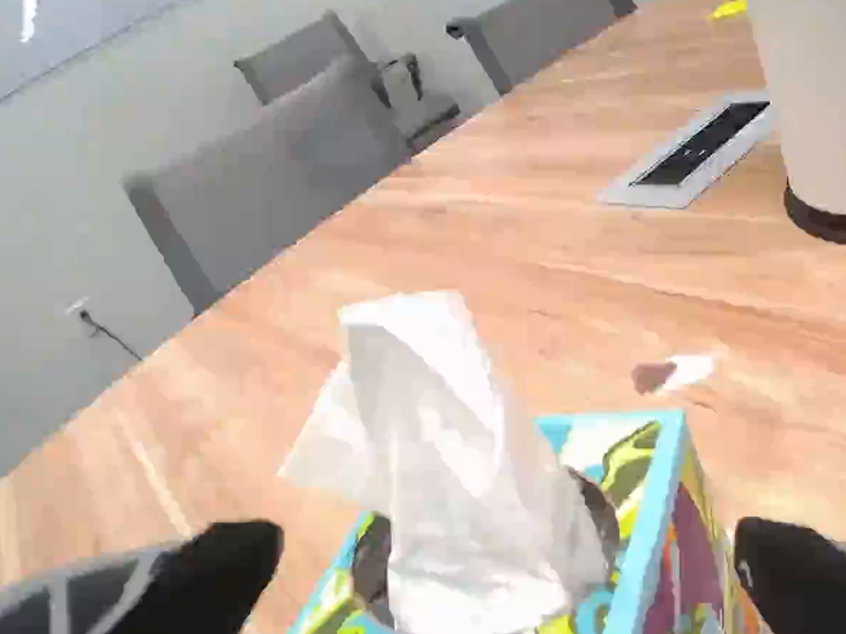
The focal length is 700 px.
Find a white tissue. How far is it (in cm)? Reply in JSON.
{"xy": [416, 430], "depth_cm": 17.8}
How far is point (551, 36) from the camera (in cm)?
134.2
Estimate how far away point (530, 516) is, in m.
0.178
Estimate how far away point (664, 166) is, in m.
0.697
